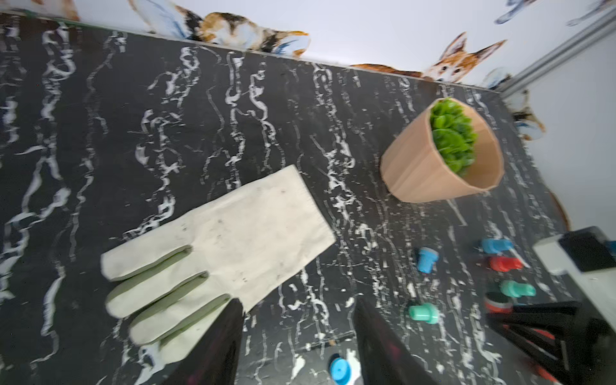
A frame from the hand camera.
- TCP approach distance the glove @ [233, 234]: 159mm.
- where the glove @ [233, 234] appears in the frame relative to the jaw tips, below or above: Above.
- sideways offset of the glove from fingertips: 87mm left.
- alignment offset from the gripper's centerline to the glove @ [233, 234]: 87mm left, then 86mm down.
